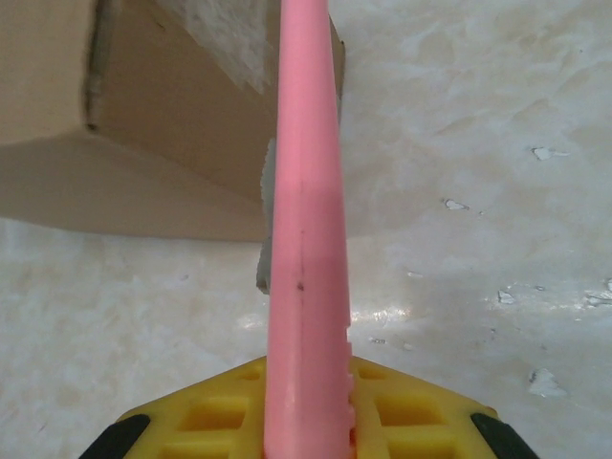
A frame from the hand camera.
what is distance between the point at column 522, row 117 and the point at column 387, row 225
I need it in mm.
approx. 93 millimeters

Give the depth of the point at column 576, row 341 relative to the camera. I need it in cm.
approx. 17.6 centimeters

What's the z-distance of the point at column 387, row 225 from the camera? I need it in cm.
approx. 21.8 centimeters

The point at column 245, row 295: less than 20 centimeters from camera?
no

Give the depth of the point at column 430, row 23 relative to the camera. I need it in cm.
approx. 23.2 centimeters

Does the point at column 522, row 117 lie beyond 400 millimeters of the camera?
no

